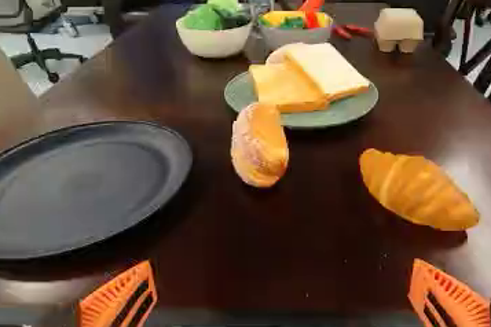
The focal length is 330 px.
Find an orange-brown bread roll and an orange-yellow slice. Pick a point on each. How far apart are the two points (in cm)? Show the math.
Orange-brown bread roll: pixel (260, 144), depth ≈ 35.5 cm
Orange-yellow slice: pixel (288, 89), depth ≈ 52.5 cm
Gap in the image plane ≈ 12.5 cm
Depth gap = 52.5 - 35.5 = 17.0 cm
Total distance = √(gap in the image plane² + depth gap²) = √(12.5² + 17.0²) = 21.1 cm
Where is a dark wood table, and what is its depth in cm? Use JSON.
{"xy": [284, 275], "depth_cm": 29.4}
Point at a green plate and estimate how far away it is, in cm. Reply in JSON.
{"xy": [311, 120], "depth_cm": 50.2}
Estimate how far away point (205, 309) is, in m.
0.270
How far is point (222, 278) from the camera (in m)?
0.292
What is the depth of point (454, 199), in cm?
32.0
